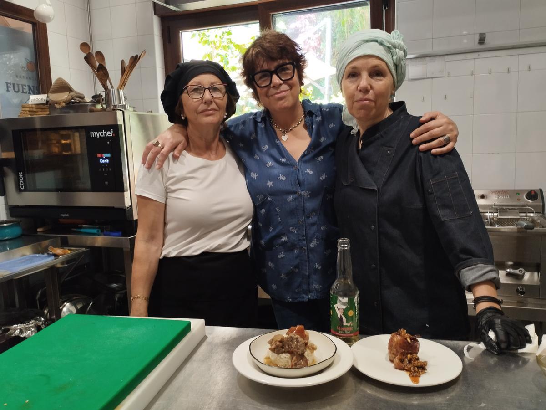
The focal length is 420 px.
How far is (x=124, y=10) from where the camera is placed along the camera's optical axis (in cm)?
283

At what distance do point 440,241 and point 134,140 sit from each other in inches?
63.2

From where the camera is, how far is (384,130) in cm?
120

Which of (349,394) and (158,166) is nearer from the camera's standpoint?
(349,394)

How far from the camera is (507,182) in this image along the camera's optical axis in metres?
2.36

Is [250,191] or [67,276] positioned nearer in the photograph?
[250,191]

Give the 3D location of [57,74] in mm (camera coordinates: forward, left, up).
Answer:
(2648, 1351, 816)

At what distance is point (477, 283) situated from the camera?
3.08ft

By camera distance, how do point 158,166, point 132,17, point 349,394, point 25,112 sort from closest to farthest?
point 349,394, point 158,166, point 25,112, point 132,17

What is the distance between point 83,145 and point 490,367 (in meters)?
2.03

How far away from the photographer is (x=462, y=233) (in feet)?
3.28

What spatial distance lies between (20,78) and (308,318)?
2176 mm

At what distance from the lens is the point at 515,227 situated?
1967mm

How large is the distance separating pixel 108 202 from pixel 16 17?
1.22 meters

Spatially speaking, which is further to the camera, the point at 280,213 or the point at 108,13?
the point at 108,13

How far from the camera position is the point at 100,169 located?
214 centimetres

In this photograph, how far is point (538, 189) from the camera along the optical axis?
2289 millimetres

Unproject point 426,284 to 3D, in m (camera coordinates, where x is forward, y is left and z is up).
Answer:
(1.13, -0.41, -0.21)

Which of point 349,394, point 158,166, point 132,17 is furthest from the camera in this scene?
point 132,17

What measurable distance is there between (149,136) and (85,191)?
1.41ft

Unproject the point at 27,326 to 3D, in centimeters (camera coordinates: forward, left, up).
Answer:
(181, 105, -52)

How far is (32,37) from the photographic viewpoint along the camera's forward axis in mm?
2502

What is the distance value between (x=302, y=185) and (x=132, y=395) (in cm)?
81
